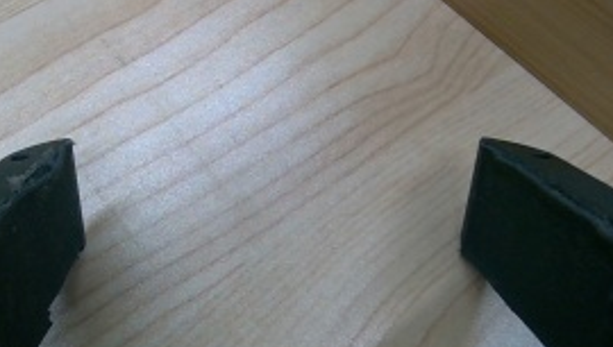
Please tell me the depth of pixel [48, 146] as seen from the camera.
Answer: 79 millimeters.
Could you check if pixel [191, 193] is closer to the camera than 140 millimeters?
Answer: Yes.
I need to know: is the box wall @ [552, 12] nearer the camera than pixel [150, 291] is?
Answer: No.
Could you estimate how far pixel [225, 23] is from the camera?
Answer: 123 millimeters.
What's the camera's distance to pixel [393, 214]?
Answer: 106 millimeters.
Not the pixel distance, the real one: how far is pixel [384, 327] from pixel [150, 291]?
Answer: 45 millimeters.
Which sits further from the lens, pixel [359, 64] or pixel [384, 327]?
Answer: Pixel [359, 64].
